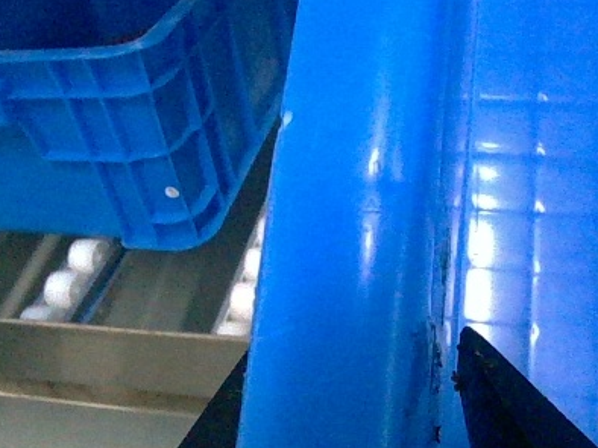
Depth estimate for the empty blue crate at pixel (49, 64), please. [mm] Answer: Estimated at 383 mm.
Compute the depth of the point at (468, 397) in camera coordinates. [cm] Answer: Roughly 9.5 cm from the viewpoint.
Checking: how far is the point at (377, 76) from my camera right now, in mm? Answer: Around 71 mm.
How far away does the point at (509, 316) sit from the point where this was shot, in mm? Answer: It's roughly 207 mm from the lens.
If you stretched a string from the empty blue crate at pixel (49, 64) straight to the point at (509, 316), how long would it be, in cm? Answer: Close to 31.4 cm.
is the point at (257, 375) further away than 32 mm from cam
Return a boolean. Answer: true
